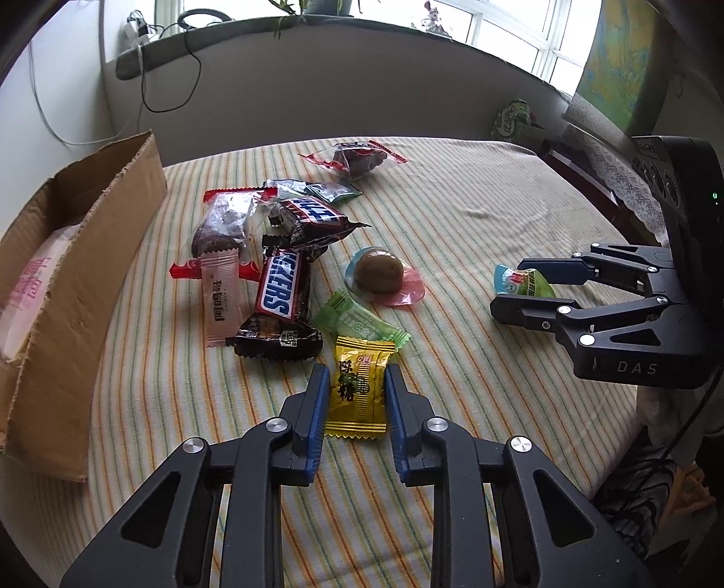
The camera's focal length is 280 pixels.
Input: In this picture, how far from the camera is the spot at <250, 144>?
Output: 56.1 cm
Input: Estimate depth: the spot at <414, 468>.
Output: 6.4 cm
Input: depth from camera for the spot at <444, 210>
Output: 22.3 cm
